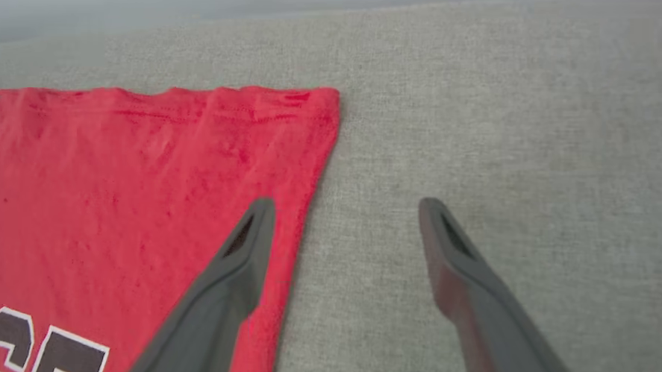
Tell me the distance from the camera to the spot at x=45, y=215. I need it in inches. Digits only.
9.1
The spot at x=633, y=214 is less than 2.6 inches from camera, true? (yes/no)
no
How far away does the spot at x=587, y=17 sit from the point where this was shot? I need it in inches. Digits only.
8.0
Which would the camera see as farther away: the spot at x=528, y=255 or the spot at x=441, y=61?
spot at x=441, y=61
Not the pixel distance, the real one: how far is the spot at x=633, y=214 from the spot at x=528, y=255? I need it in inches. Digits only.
2.1
